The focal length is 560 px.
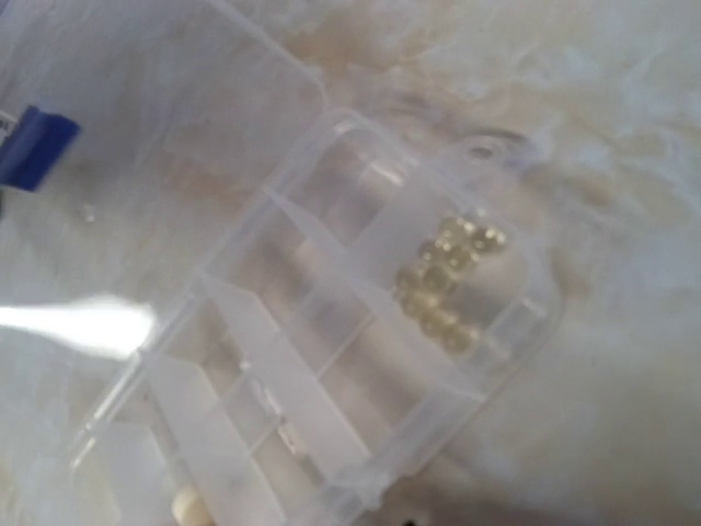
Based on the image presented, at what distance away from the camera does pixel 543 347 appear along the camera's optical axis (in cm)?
9.6

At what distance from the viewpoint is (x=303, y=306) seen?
132 millimetres

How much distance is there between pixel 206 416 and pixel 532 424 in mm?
82

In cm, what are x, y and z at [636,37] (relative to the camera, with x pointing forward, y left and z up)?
(10.4, -6.1, 4.7)

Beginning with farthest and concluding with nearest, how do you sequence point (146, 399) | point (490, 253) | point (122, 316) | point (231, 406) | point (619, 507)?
point (122, 316) > point (146, 399) > point (231, 406) > point (490, 253) > point (619, 507)

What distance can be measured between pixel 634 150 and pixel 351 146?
0.225ft

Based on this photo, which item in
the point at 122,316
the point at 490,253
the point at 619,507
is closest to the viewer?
the point at 619,507

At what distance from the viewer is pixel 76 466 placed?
16.5cm

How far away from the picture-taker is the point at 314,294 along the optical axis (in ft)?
0.43

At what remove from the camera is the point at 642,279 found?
0.295 ft

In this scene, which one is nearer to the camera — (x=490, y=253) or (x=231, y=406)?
(x=490, y=253)

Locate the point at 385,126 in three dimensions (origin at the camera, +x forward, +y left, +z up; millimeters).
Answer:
(136, -10, 34)

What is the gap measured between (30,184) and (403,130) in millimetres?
102

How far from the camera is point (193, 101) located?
7.59 inches

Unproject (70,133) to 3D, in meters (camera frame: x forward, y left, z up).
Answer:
(0.142, 0.075, 0.036)

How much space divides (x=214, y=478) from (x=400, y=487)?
0.05 meters

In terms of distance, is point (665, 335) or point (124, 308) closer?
point (665, 335)

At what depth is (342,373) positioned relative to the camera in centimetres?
11.9

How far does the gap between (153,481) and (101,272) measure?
83 mm

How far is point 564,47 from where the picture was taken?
4.46 inches

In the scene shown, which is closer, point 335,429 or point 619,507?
point 619,507

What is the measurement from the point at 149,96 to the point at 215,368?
0.13 meters

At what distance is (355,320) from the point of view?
122 mm
